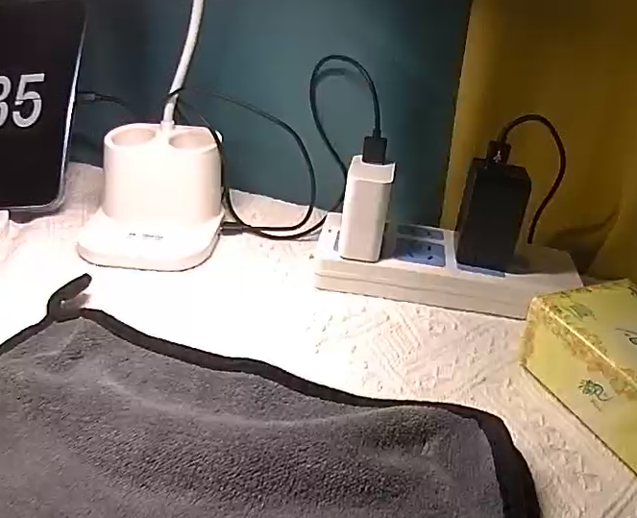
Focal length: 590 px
Is pixel 307,177 located more distant from the camera compared to pixel 140,507? Answer in JSON. -> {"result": true}
What depth does the camera see pixel 145,410 at? I need it in m. Answer in JSON. -> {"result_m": 0.257}
Is pixel 316,129 less than 0.2 metres away from where the picture was taken? Answer in JSON. -> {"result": false}
please estimate depth for pixel 86,417
I need it in m. Answer in JSON. -> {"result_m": 0.255}
Is pixel 55,127 out past 0.2 metres from the camera? Answer in JSON. -> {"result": true}
Any idea how far pixel 45,505 is from pixel 140,507? I need it in m. Answer in JSON. -> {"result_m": 0.043}
At what distance from the camera does pixel 45,505 appear? I need it in m. Answer in JSON. -> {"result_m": 0.215}
